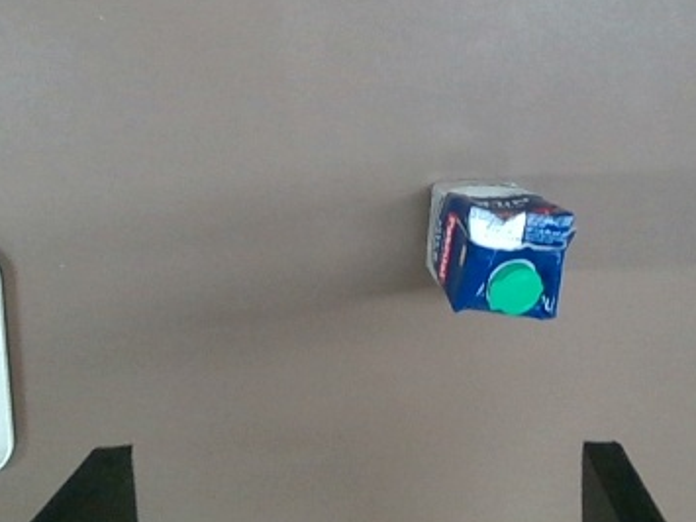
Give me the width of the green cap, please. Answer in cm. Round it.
Approximately 3 cm.
